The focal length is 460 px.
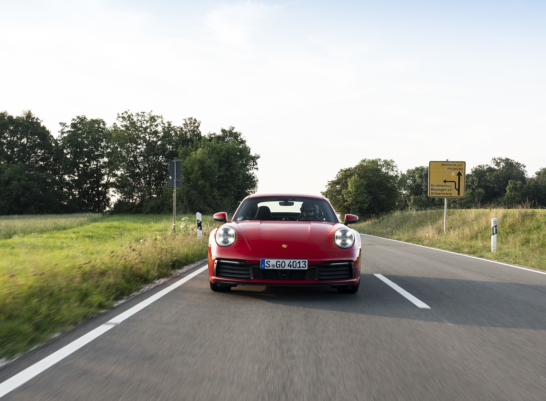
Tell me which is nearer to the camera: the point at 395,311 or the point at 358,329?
the point at 358,329

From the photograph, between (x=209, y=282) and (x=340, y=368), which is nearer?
(x=340, y=368)

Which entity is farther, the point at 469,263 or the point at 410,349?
the point at 469,263

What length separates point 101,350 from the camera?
3.68 meters

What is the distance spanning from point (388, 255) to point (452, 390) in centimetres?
935

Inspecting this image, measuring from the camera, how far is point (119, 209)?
5675 cm

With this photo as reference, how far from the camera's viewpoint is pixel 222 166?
5350cm

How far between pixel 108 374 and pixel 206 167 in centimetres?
4663

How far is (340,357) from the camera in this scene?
3.57 meters

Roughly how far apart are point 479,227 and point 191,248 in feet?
49.5

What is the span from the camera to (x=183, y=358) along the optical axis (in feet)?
11.5

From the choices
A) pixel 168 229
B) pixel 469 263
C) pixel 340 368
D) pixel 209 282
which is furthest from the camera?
pixel 168 229

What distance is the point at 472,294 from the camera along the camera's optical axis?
6406 millimetres

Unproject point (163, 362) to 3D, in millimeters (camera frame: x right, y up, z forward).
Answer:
(-807, -1196, 3408)

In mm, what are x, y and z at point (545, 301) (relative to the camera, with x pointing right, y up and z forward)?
(3575, -1326, 6031)

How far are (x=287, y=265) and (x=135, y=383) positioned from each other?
2.87 m

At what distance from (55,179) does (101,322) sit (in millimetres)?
55753

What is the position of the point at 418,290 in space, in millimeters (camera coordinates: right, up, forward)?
(2105, -1302, 6641)

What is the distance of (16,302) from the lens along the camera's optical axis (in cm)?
478

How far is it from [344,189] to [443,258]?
201 feet

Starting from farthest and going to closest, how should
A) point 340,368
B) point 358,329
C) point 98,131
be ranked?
point 98,131 > point 358,329 > point 340,368

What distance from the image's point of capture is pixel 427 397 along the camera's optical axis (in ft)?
9.13

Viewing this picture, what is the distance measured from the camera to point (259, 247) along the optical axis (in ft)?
18.8
